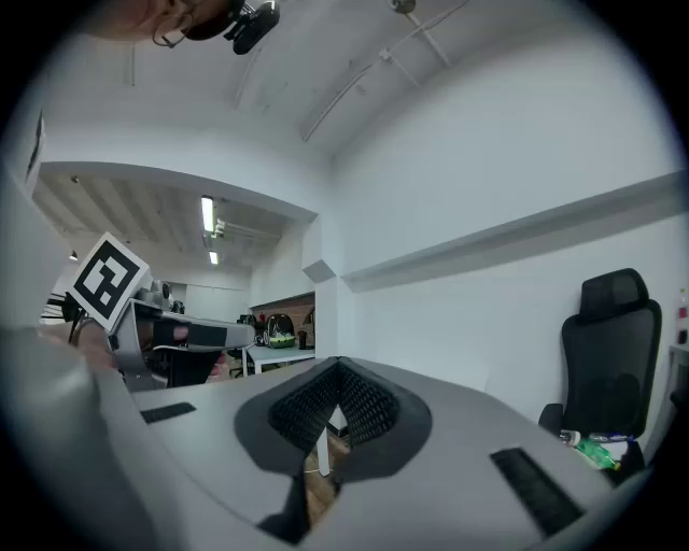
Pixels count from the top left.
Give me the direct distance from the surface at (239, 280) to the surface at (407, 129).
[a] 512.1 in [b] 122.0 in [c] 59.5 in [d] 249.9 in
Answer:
d
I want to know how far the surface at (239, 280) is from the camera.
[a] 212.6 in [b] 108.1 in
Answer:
a
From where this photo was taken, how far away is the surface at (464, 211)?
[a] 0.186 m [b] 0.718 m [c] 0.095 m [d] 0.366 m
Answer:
b
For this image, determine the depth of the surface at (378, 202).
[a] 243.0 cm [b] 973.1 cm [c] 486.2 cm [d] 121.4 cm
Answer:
d
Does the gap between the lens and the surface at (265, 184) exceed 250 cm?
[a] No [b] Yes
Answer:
a
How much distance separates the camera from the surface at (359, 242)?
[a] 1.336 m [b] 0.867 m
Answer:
a
